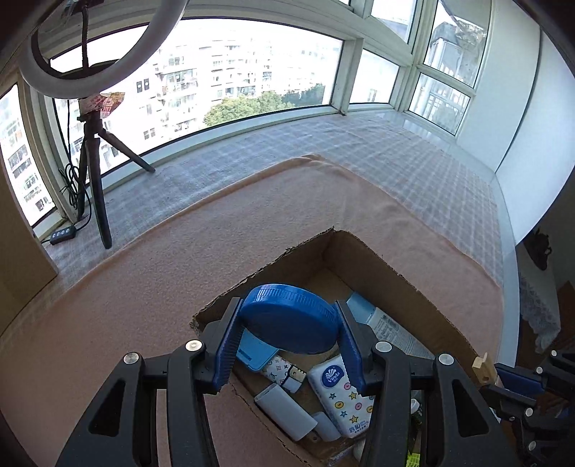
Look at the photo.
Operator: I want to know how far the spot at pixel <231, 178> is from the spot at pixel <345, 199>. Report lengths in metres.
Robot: It comes to 0.201 m.
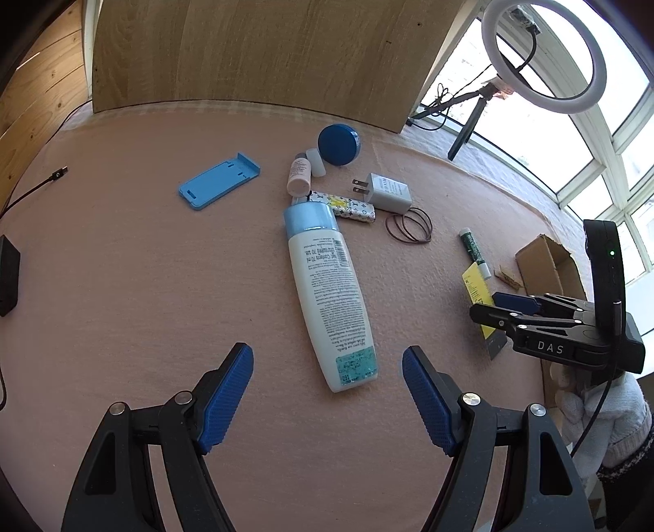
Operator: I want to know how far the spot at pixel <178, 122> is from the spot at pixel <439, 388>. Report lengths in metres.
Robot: It comes to 0.376 m.
